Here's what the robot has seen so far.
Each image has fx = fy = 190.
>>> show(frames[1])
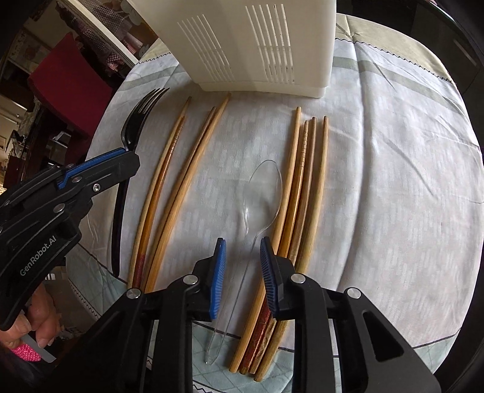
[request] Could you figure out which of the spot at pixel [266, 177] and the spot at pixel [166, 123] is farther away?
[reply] The spot at pixel [166, 123]
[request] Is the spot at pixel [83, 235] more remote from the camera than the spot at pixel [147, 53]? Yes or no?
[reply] No
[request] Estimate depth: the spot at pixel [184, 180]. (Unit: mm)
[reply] Approx. 158 millimetres
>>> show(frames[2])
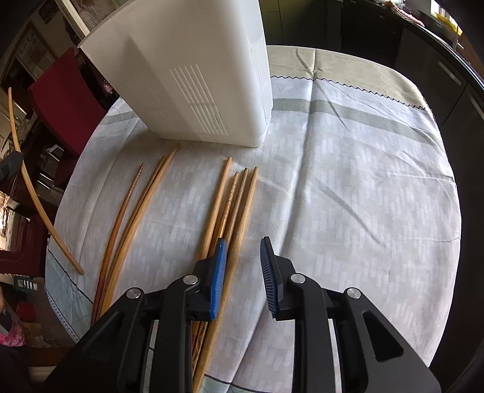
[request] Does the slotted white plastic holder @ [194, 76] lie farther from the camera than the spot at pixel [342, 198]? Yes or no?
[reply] No
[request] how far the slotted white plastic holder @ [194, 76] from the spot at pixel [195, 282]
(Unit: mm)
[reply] Approx. 120 millimetres
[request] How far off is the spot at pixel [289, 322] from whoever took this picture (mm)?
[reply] Approx. 112 millimetres
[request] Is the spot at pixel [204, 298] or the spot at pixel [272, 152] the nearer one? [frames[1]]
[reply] The spot at pixel [204, 298]
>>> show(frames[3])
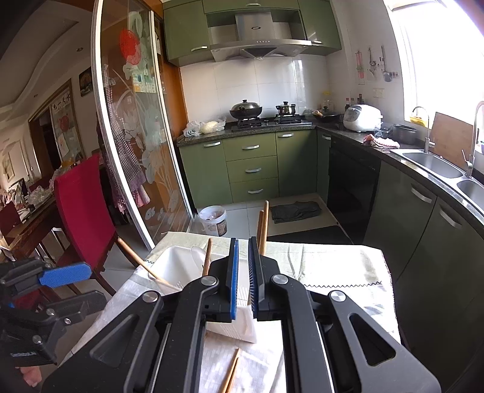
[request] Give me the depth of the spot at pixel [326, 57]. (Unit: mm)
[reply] Approx. 1542 millimetres
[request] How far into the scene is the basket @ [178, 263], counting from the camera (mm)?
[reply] Approx. 250 millimetres
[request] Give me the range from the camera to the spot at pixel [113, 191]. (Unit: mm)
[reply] Approx. 1088 millimetres
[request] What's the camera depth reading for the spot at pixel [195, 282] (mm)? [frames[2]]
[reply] Approx. 76 millimetres
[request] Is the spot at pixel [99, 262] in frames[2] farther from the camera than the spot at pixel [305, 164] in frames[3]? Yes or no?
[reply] No
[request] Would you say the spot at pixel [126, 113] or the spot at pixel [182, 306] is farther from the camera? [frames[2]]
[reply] The spot at pixel [126, 113]
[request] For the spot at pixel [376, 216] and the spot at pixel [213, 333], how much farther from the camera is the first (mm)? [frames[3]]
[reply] Approx. 589 millimetres
